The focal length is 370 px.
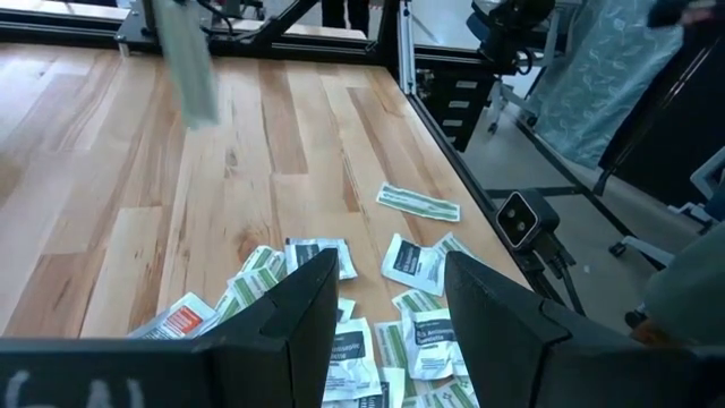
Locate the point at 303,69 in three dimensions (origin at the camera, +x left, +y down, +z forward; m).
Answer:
(0.101, -0.224, 0.598)

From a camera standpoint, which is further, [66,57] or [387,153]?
[66,57]

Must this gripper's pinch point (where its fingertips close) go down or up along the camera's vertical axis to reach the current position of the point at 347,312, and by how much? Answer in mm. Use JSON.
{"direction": "down", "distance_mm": 63}

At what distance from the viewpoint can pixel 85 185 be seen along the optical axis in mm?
338

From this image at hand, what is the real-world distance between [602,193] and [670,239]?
388 mm

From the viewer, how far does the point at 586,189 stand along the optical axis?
6.843 feet

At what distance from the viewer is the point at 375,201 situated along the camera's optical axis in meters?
0.391

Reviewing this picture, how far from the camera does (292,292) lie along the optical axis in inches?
2.96

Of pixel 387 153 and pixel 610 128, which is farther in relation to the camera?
pixel 610 128

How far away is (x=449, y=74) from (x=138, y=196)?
57.1 cm

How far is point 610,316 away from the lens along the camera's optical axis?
4.673 ft

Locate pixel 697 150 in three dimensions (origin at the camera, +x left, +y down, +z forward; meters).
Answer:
(-1.693, -0.289, 1.846)

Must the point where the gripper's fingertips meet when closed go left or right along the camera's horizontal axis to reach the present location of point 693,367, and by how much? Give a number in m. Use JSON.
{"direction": "right", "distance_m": 0.023}

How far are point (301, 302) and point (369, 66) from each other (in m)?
0.645

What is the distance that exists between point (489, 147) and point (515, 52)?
1.600m

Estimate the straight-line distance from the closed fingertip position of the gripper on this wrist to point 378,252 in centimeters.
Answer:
23.1

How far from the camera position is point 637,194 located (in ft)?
6.944

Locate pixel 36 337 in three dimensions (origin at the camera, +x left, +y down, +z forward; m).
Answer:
(0.213, 0.085, 0.236)

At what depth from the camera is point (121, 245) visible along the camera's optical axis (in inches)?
11.72

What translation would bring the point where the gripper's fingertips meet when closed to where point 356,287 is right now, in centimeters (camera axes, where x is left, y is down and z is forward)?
(1.7, 4.8, 19.8)

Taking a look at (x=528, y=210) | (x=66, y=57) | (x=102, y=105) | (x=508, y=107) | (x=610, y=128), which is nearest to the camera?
(x=528, y=210)

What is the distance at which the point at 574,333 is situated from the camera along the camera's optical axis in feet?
0.199

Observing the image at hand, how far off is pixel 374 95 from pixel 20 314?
1.570 feet

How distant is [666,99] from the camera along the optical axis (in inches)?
74.23

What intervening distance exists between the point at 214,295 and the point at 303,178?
0.162 metres

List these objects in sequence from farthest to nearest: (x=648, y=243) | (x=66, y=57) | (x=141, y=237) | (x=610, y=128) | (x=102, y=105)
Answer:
(x=610, y=128) > (x=648, y=243) > (x=66, y=57) > (x=102, y=105) > (x=141, y=237)
